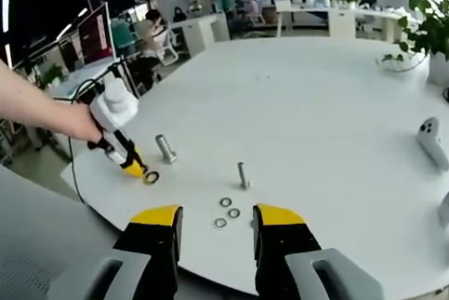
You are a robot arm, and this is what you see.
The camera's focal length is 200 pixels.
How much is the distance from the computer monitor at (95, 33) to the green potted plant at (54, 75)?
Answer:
Just about 327.7 centimeters.
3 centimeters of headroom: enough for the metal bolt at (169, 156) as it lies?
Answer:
Nope
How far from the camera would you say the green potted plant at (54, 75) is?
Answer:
Close to 284.1 centimeters.
